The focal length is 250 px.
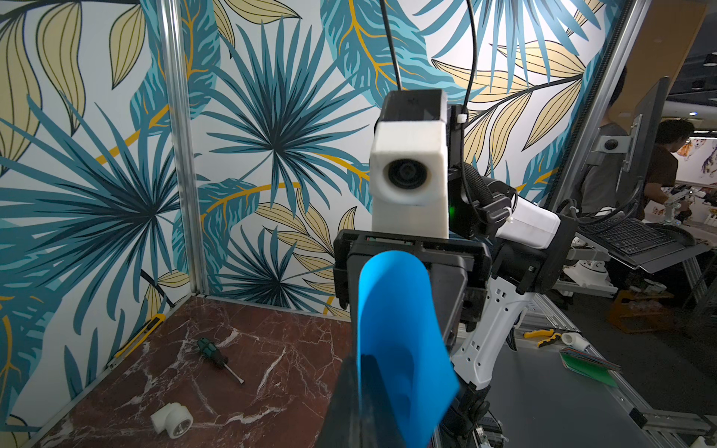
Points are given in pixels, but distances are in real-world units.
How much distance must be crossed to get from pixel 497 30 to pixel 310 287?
2.706 feet

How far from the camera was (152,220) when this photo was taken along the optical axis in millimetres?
656

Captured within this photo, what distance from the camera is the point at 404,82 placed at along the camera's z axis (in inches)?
24.15

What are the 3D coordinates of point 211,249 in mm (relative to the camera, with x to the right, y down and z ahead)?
(-478, 83, 822)

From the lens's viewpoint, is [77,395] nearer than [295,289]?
Yes

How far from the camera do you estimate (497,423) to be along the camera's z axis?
55.4 cm

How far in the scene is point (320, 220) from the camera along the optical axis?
0.760m

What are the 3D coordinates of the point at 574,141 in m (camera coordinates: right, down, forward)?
(0.547, -0.192, 0.633)

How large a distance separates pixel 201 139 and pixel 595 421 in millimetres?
1215

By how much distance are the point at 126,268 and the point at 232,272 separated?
28.3 centimetres

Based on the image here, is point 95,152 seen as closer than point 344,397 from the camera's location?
No

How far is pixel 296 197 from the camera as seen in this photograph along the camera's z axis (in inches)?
29.19

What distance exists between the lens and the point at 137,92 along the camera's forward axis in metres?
0.567

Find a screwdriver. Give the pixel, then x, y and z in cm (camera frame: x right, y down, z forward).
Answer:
(217,359), at (-33.2, 30.3, 59.2)

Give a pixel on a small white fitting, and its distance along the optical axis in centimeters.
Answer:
(172,419), 45.9 centimeters

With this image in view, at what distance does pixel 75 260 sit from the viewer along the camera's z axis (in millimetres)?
493

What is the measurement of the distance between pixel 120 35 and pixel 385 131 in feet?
2.357

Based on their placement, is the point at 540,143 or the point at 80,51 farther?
the point at 540,143

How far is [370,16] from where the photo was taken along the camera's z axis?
0.575 m
